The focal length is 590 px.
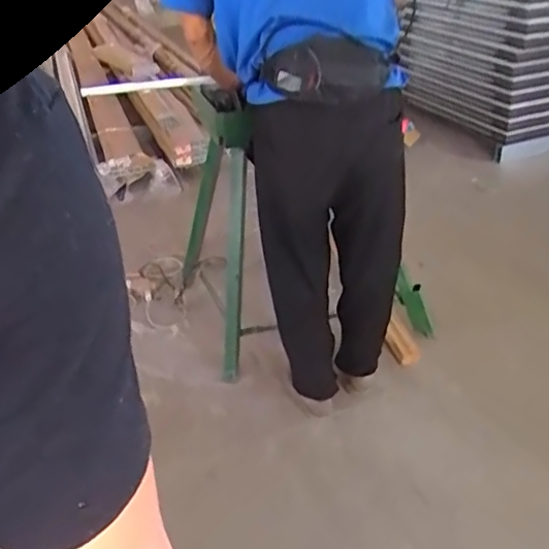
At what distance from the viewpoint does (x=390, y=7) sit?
1304 mm

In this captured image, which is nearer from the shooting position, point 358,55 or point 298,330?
point 358,55

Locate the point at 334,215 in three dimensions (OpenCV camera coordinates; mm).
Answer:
(149, -146, 1445)

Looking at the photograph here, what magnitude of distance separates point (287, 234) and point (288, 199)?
0.09 meters

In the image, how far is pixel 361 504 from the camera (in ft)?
5.21

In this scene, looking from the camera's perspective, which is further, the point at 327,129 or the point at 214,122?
the point at 214,122

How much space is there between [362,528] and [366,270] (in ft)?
2.21

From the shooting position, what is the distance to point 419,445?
175.1cm

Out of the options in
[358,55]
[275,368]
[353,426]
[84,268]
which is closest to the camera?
[84,268]

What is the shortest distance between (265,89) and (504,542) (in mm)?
1209

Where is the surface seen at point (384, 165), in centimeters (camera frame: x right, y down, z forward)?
(25.2, -25.0, 134.6)

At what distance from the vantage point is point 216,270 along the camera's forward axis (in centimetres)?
213.8

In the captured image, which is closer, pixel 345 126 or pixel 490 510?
pixel 345 126

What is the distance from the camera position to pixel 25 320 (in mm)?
214

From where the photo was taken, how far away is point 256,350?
2058mm

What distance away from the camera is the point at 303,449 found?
1753mm

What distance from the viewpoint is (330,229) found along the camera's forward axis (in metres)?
1.50

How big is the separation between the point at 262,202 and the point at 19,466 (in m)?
1.24

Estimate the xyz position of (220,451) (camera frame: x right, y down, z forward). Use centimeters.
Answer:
(-16.5, 54.1, 179.3)

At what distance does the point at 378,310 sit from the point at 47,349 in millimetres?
1409

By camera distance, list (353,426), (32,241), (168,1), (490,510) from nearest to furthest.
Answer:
1. (32,241)
2. (168,1)
3. (490,510)
4. (353,426)

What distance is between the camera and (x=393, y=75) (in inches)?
50.71

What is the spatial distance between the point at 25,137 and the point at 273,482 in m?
1.63
